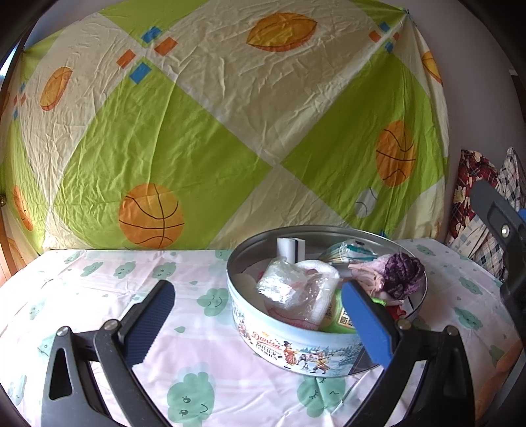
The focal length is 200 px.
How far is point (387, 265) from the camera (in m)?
0.208
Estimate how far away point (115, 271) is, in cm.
32.5
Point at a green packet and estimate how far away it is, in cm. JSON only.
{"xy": [342, 317], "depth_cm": 17.2}
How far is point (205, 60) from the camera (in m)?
0.263
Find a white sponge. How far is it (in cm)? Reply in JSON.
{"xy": [289, 248], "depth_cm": 29.0}
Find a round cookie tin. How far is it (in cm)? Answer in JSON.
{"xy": [296, 342], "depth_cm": 13.9}
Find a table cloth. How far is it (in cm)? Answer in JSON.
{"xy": [99, 289], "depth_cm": 26.0}
